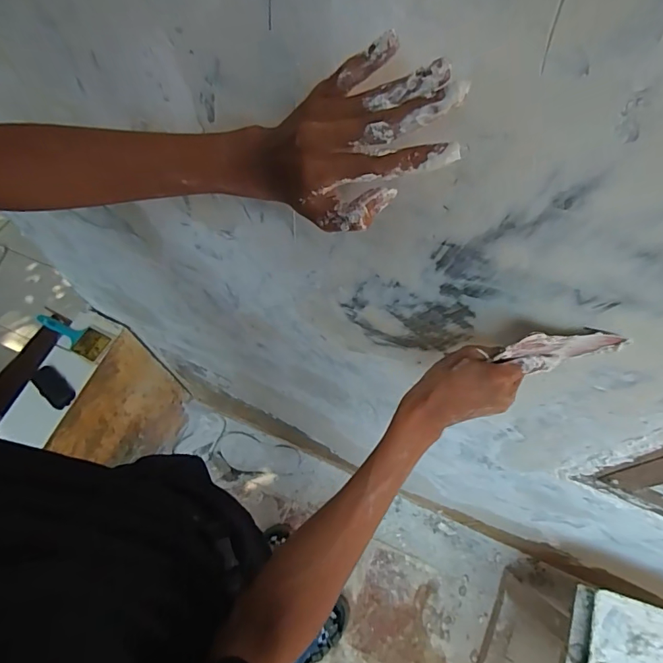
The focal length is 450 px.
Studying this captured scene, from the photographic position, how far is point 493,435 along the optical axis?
740mm

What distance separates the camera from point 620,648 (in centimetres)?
81.8

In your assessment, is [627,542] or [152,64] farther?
[627,542]

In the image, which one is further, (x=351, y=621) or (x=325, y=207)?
(x=351, y=621)

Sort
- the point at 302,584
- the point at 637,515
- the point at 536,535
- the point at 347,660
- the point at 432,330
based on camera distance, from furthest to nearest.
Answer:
the point at 347,660, the point at 536,535, the point at 637,515, the point at 432,330, the point at 302,584

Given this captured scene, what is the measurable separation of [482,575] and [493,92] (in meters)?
1.463

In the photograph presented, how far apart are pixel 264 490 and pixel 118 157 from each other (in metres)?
1.317

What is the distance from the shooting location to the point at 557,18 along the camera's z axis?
23.7 centimetres

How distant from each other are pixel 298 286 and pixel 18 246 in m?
2.079

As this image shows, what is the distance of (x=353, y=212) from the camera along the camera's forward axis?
303mm

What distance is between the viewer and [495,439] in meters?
0.750

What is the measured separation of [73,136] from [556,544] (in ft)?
4.294

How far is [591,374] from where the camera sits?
0.478m

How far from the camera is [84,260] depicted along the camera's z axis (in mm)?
894

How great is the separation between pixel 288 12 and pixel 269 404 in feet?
3.271

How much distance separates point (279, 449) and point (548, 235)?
131.1 cm

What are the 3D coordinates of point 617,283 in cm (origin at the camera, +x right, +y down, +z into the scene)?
(23.1, -3.8, 36.1)

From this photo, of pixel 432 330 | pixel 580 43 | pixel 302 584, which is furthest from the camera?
pixel 432 330

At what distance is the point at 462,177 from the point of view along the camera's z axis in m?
0.342

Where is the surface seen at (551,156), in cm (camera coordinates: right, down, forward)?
(14.5, -11.4, 29.9)

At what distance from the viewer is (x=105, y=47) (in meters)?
0.393

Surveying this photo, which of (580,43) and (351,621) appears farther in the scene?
(351,621)

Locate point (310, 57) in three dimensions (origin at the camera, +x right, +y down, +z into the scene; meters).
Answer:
(-0.014, -0.187, 0.319)
